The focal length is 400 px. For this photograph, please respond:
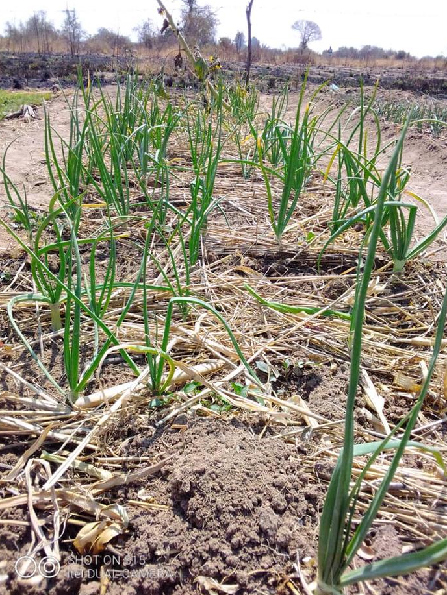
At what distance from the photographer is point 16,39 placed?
68.2ft

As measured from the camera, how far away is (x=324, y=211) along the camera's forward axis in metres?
2.05

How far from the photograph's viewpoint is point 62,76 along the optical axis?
1043cm

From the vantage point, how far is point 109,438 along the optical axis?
870mm

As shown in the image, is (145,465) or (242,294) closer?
(145,465)

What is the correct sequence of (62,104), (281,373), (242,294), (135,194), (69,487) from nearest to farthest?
(69,487) → (281,373) → (242,294) → (135,194) → (62,104)

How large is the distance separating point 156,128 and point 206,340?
165 centimetres

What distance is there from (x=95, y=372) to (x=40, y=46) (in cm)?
2779

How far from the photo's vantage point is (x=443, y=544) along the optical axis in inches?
16.9

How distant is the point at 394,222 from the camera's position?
1411mm

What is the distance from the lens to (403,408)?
1003 millimetres

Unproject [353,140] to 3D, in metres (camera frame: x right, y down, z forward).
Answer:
(1.43, -1.72, 4.44)

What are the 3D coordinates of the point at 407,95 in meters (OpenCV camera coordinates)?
(4.14, -4.55, 9.09)

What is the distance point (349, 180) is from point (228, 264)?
0.62 m

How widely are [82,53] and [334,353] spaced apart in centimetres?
2499

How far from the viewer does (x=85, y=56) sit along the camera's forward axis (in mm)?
17639

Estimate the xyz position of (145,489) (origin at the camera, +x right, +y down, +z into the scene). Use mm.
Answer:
(-148, 366, 768)

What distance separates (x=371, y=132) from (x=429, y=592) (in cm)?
549

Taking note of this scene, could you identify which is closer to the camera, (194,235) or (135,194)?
(194,235)

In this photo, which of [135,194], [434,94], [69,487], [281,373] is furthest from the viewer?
[434,94]

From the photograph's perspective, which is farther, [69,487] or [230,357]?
[230,357]

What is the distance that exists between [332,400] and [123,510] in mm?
546

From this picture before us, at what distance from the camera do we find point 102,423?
2.88 feet
